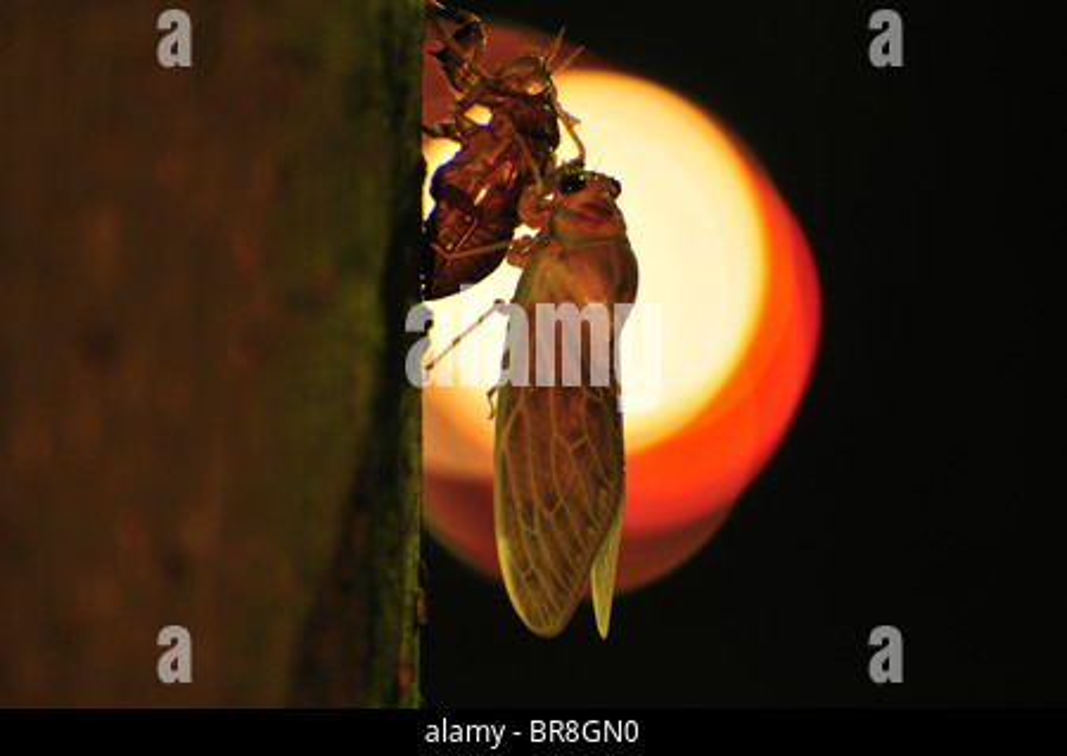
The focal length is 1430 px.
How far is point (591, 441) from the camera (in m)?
0.161
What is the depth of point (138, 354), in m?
0.094
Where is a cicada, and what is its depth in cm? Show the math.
Position in the image: (565, 404)
Edge pixels: (546, 636), (574, 162)
Apparent size = √((574 - 546)² + (636 - 162)²) = 475 px
True size ≈ 5.4 cm
Depth = focal length × true size / apparent size = 1430 × 5.4 / 475 = 16.3 cm
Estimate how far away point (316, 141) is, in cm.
9.8
